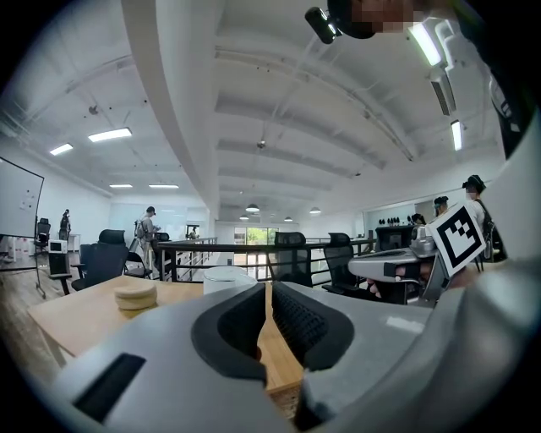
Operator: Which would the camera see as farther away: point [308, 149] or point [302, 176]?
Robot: point [302, 176]
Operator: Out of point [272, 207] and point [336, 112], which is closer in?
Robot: point [336, 112]
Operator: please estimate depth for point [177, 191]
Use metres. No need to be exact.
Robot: 4.7 m
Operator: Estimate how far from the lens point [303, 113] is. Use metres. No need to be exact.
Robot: 2.3 m
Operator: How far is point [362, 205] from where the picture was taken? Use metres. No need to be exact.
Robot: 4.3 m
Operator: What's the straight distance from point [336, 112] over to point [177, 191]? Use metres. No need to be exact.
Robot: 6.1 m
